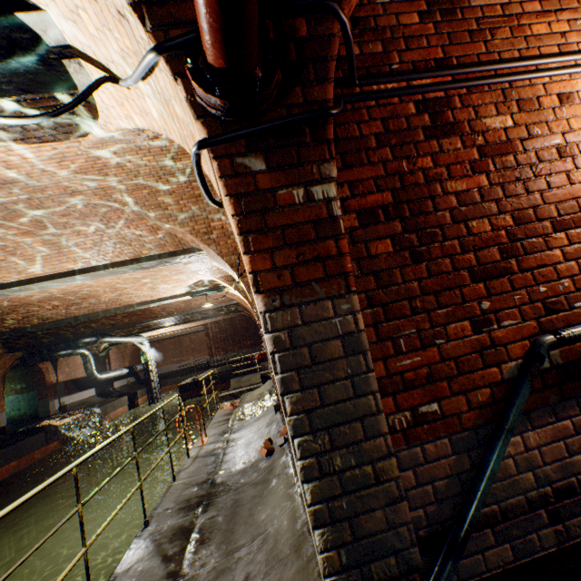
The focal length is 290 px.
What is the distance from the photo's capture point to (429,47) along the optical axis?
1896 millimetres

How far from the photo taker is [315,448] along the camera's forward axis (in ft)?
4.12

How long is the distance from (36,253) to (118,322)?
10820mm

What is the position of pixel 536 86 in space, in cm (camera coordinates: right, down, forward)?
(163, -135, 193)

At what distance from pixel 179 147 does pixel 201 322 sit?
23030mm

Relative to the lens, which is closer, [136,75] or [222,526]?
[136,75]

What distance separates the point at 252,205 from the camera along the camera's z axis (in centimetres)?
135

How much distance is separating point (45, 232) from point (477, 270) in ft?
21.2

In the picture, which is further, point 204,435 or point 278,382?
point 204,435

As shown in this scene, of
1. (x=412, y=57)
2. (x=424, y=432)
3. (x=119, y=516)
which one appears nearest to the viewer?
(x=424, y=432)

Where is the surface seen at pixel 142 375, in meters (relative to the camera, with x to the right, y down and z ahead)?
(-16.80, 9.61, 32.88)

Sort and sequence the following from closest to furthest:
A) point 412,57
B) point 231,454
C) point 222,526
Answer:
point 412,57 → point 222,526 → point 231,454

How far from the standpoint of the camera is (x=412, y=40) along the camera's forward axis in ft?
6.21

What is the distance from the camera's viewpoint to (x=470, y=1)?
78.4 inches

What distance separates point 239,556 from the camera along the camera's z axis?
2.69 metres

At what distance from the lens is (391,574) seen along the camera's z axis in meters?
1.21

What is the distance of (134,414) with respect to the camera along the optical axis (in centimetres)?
2459

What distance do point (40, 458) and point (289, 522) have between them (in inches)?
707

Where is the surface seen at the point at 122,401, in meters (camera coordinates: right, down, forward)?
(-13.26, 8.76, 22.88)

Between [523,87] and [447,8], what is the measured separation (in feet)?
2.43

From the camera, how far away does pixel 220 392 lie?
21.8m

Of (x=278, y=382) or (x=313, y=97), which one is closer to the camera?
(x=278, y=382)

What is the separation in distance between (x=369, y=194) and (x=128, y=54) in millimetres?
1588
